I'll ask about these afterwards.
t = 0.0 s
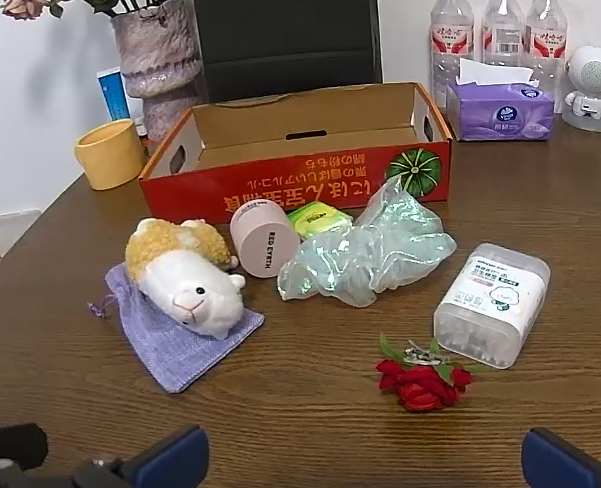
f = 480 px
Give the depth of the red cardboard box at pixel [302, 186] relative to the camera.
About 50.5 centimetres.

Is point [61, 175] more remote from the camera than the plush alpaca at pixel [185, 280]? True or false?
True.

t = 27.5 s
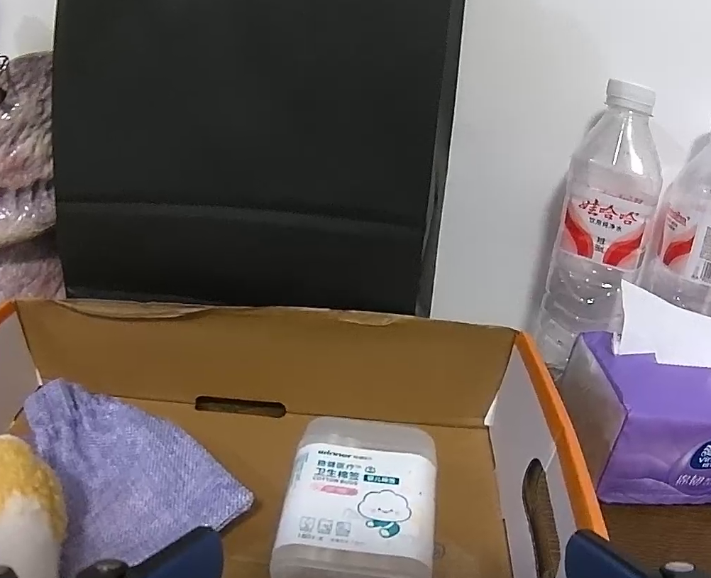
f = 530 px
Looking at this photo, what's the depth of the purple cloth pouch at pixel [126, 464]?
About 24.1 centimetres.

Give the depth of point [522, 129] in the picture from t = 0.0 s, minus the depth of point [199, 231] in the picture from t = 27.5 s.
30.2 centimetres.

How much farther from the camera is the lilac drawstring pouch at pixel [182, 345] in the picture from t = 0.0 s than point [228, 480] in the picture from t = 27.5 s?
13.6 centimetres.

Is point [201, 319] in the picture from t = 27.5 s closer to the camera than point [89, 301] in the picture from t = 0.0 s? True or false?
True.

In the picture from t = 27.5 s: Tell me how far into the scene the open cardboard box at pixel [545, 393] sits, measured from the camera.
About 23.0 centimetres.

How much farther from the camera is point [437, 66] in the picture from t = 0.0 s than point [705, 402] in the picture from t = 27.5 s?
45.7 centimetres.

